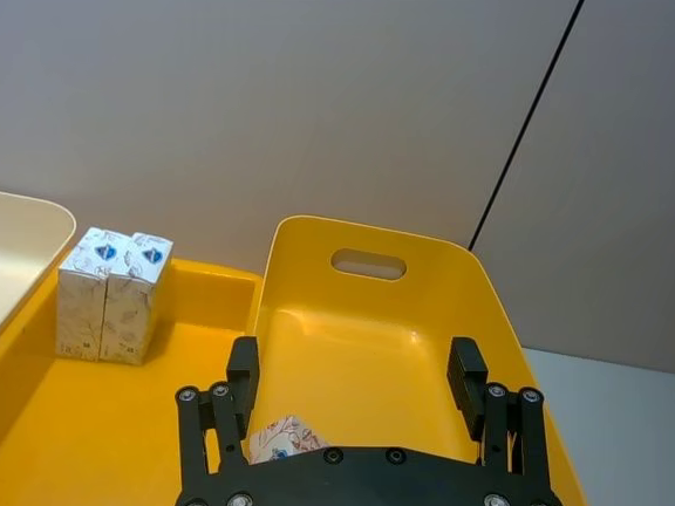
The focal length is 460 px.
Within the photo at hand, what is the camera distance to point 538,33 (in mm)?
362

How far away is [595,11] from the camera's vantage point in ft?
1.157

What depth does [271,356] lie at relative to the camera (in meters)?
0.448

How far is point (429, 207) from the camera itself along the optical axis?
0.451 metres

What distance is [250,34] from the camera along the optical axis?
36.5 cm

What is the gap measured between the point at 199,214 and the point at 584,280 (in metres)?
0.409

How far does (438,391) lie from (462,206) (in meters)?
0.185

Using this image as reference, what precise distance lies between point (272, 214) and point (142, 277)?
14.8cm

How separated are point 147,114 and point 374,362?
322 millimetres

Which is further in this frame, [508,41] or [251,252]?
[251,252]

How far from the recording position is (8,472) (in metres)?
0.306

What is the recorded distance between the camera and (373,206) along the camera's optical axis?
0.451 meters

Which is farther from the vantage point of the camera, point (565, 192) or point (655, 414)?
point (655, 414)

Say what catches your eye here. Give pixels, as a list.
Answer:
- small carton [280,439]

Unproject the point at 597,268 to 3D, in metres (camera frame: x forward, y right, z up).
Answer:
(0.487, 0.273, -0.017)

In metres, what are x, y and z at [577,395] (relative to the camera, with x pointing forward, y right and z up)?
(0.506, 0.263, -0.157)

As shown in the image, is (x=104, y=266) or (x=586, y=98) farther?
(x=586, y=98)

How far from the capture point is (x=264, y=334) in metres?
0.458
